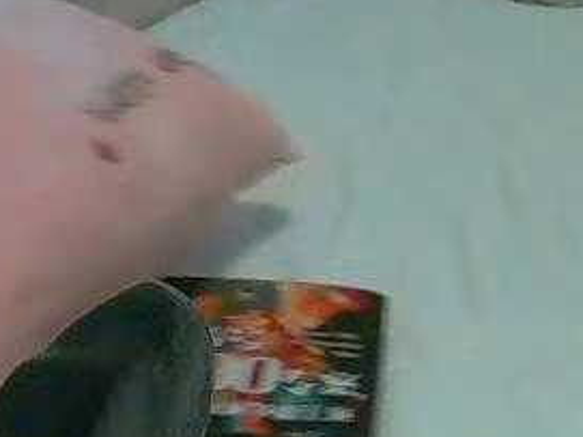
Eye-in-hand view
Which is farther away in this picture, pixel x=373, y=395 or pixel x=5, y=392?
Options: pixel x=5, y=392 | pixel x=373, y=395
pixel x=373, y=395

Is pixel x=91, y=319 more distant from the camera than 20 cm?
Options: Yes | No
No

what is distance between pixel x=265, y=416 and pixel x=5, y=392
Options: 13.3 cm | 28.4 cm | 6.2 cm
28.4 cm

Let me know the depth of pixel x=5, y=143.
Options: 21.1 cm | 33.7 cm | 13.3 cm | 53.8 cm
33.7 cm

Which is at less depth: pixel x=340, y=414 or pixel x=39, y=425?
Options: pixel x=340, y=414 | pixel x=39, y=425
pixel x=39, y=425

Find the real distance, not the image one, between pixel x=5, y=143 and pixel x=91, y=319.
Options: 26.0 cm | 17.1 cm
26.0 cm

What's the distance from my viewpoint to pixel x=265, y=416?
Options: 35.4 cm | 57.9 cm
35.4 cm

